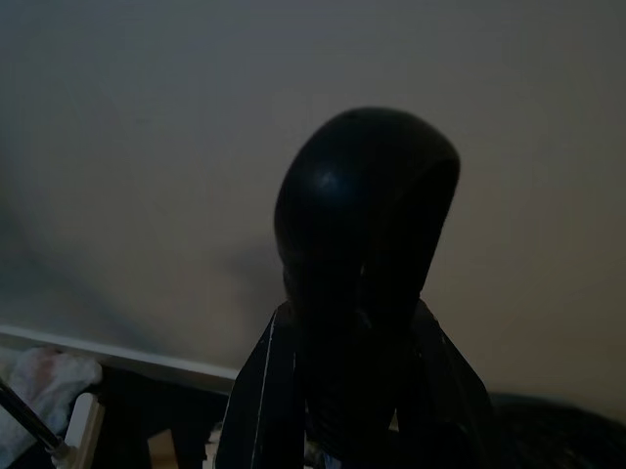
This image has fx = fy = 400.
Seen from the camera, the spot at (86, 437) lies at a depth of 55.2 centimeters.
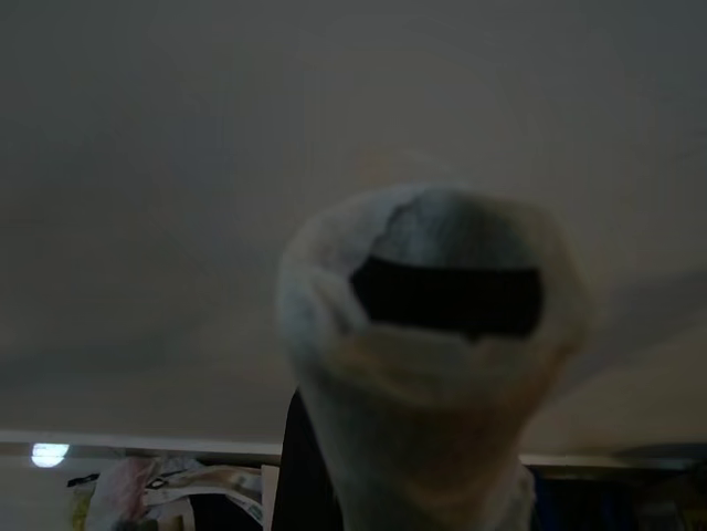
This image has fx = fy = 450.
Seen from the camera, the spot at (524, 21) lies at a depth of 15.6 centimeters.
